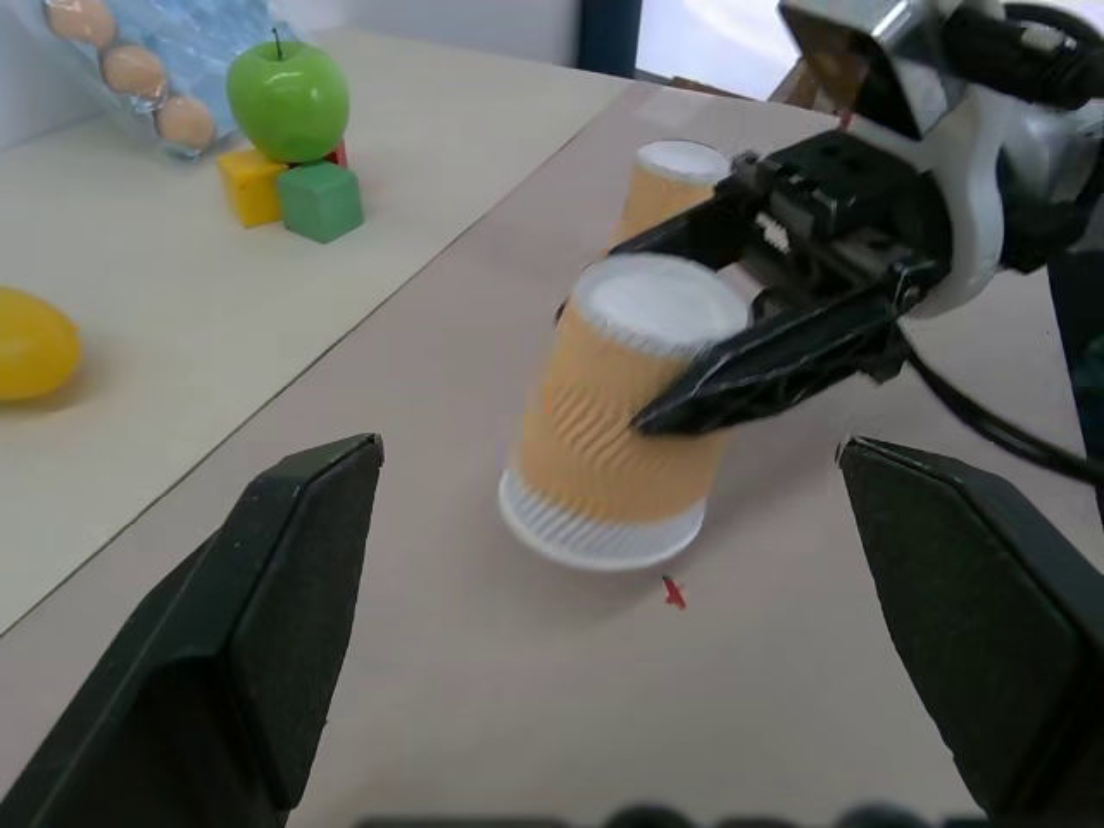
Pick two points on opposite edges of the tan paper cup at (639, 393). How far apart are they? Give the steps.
True size ≈ 11.1 cm
Opposite edges: (576, 568), (688, 260)
Apparent size = √((688 − 576)² + (568 − 260)²) = 328 px
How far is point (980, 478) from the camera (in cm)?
7.8
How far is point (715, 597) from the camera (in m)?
0.267
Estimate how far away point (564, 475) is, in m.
0.230
